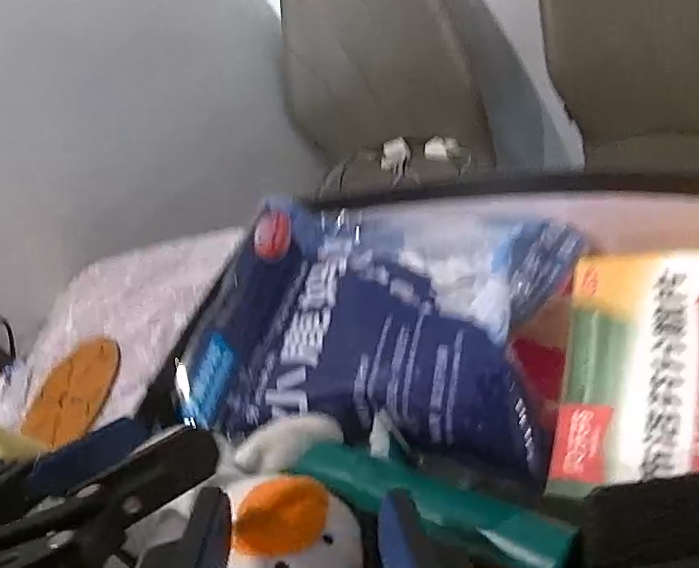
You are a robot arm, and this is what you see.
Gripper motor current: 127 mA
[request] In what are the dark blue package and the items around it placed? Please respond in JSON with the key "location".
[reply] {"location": "an open container with a dark rim"}
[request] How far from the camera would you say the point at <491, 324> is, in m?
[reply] 0.171
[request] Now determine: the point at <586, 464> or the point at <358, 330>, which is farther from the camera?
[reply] point at <358, 330>
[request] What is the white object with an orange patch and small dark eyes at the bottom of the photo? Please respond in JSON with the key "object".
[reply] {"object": "plush toy"}
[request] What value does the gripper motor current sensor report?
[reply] The gripper motor current is reported as 127 mA.
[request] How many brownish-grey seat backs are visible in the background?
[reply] Two seat backs
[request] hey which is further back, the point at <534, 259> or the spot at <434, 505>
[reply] point at <534, 259>
